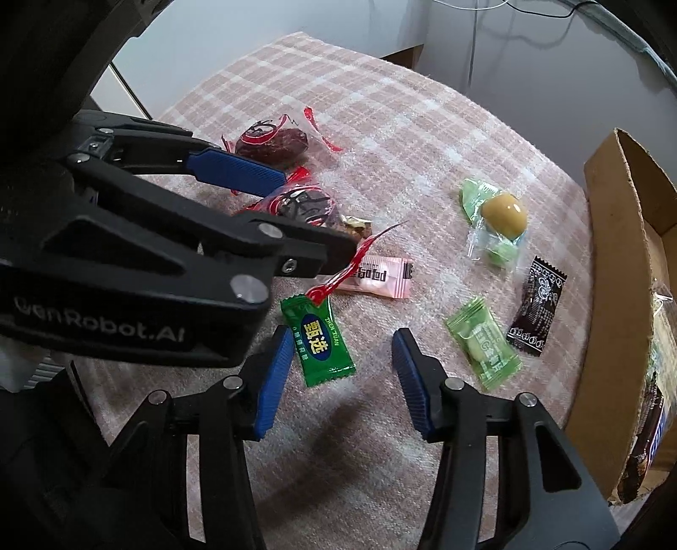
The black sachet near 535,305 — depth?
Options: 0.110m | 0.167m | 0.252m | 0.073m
0.110m
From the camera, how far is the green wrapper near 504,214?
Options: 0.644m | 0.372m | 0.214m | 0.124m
0.124m
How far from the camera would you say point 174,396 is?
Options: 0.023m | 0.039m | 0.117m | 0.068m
0.117m
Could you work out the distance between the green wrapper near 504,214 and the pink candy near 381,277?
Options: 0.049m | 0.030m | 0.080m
0.080m
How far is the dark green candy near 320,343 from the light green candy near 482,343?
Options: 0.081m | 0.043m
0.081m
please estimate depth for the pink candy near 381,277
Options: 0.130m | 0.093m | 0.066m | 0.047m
0.130m
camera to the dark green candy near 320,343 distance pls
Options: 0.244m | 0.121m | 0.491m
0.121m
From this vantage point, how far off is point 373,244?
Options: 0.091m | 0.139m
0.139m
